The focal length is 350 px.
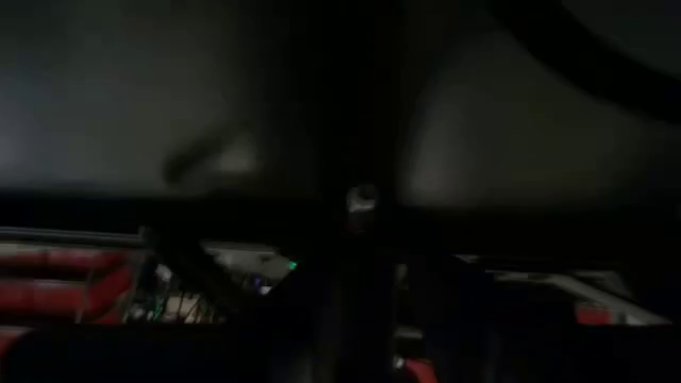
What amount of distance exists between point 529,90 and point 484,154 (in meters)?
0.03

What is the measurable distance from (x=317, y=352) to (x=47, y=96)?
102 millimetres

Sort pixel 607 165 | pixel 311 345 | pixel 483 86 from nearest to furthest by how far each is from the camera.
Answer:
1. pixel 311 345
2. pixel 483 86
3. pixel 607 165

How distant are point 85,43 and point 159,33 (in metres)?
0.02

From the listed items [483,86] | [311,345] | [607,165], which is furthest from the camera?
[607,165]

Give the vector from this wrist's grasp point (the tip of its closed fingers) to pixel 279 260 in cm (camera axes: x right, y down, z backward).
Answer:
(-4.2, 1.4, -6.4)

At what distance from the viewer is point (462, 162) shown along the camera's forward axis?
0.11m

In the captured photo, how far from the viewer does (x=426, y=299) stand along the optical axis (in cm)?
8.9

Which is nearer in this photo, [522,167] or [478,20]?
[478,20]

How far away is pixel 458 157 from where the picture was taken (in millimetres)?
109

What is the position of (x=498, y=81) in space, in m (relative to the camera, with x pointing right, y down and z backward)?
(0.035, -0.026, -0.077)

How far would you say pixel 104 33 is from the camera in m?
0.07

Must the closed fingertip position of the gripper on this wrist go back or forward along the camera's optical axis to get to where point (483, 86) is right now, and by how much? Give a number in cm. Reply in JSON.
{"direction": "back", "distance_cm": 3.0}

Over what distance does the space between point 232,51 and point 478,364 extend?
8.1 centimetres

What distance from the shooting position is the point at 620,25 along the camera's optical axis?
0.06 metres

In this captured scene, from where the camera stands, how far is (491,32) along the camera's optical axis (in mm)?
66

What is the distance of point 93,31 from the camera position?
7.4cm

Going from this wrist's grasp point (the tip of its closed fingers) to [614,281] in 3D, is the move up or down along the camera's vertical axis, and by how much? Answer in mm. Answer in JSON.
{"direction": "down", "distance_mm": 22}

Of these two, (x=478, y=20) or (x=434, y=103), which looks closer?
(x=478, y=20)

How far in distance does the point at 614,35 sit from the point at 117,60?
10.7 cm

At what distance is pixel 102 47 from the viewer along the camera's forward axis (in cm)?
7.8

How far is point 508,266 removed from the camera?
162 mm

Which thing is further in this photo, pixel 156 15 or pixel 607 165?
pixel 607 165

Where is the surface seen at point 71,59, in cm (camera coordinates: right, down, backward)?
(-6.5, -3.3, -8.2)

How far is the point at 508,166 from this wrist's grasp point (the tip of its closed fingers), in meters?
0.05

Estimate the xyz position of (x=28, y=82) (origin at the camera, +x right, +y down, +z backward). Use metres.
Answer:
(-0.084, -0.030, -0.091)
